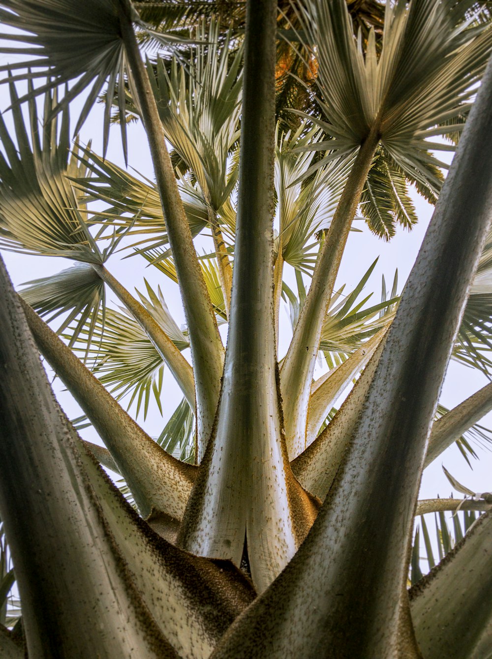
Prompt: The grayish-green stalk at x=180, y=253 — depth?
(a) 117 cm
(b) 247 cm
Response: (b) 247 cm

